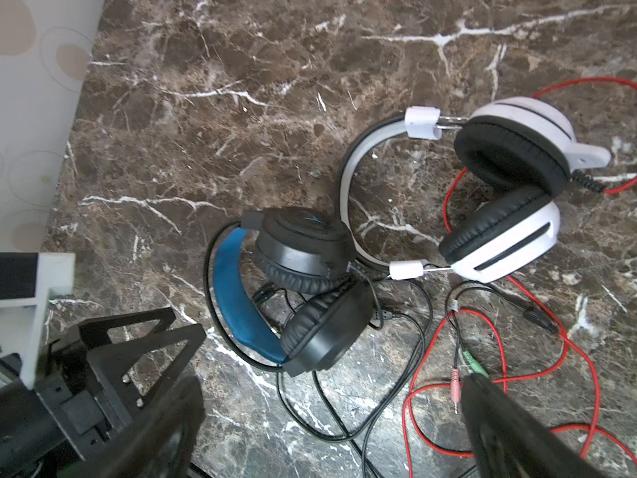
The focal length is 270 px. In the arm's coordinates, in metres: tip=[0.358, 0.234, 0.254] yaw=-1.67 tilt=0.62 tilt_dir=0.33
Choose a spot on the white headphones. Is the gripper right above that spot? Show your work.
White headphones: pixel (515, 145)
Where the gripper would land: (388, 298)
Offset right in the picture: about 0.110 m
Offset up in the picture: about 0.127 m
Picture right, in the arm's axes = (cos(yaw), sin(yaw)) = (cos(-1.67), sin(-1.67)) = (-0.099, -0.995)
Picture up, in the arm's axes = (-sin(yaw), cos(yaw)) = (0.995, -0.099)
Move = offset right * picture right + offset up * picture up = 0.110 * (-0.099, -0.995) + 0.127 * (0.995, -0.099) = (0.115, -0.122) m
Target = tip + move = (0.358, 0.234) + (0.115, -0.122) = (0.473, 0.112) m
Length of the move = sqrt(0.115^2 + (-0.122)^2) = 0.168 m
Lined up (within 0.02 m)? 0.168 >= 0.02, so no
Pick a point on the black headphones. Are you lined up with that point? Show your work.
Black headphones: pixel (303, 244)
Where the gripper would land: (388, 298)
Offset right in the picture: about -0.060 m
Offset up in the picture: about 0.055 m
Picture right, in the arm's axes = (cos(yaw), sin(yaw)) = (cos(-1.67), sin(-1.67)) = (-0.099, -0.995)
Picture up, in the arm's axes = (-sin(yaw), cos(yaw)) = (0.995, -0.099)
Move = offset right * picture right + offset up * picture up = -0.060 * (-0.099, -0.995) + 0.055 * (0.995, -0.099) = (0.061, 0.054) m
Target = tip + move = (0.358, 0.234) + (0.061, 0.054) = (0.419, 0.288) m
Length of the move = sqrt(0.061^2 + 0.054^2) = 0.081 m
Lined up (within 0.02 m)? 0.081 >= 0.02, so no
